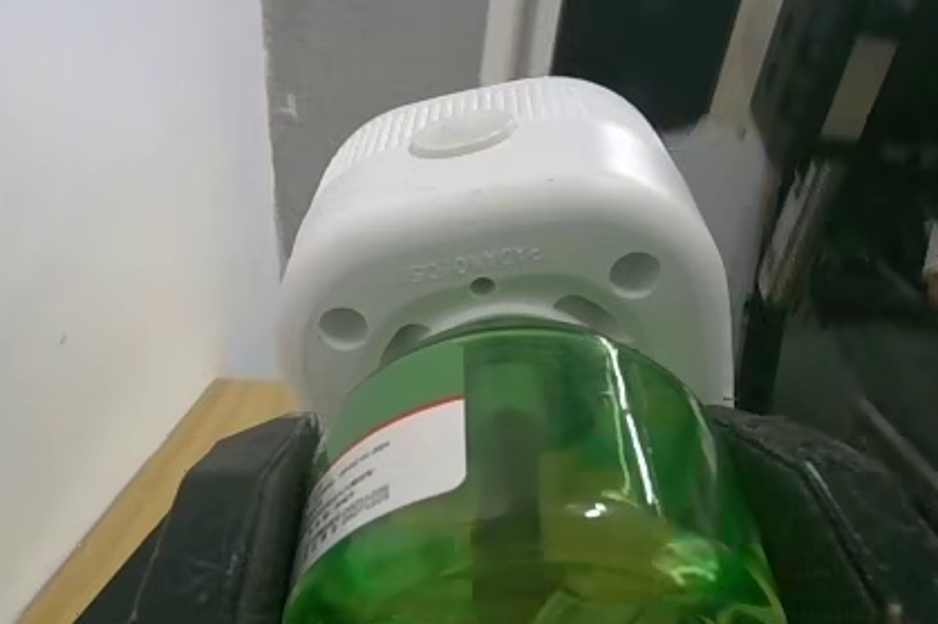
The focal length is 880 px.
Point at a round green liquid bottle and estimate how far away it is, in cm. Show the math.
Location: (533, 622)
Opposite edges: (294, 571), (768, 571)
Apparent span = 768 - 294 = 474 px
Real span ≈ 3.9 cm
Depth = focal length × real span / apparent span = 880 × 3.9 / 474 = 7.2 cm
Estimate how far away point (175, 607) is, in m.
0.06
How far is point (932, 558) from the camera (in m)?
0.07
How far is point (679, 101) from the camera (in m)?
0.17
